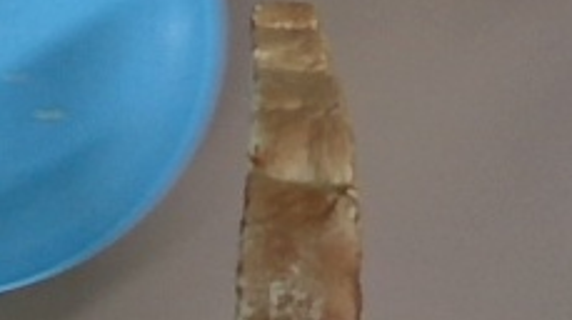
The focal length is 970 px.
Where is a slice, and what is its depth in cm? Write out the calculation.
Location: (298, 236)
Edges: (240, 238), (360, 243)
Span in the image = √((360 - 240)² + (243 - 238)²) = 120 px
Actual span ≈ 1.7 cm
Distance = focal length · actual span / span in the image = 970 · 1.7 / 120 = 13.7 cm
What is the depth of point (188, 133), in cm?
43.2
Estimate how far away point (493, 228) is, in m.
0.581
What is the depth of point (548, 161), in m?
0.592
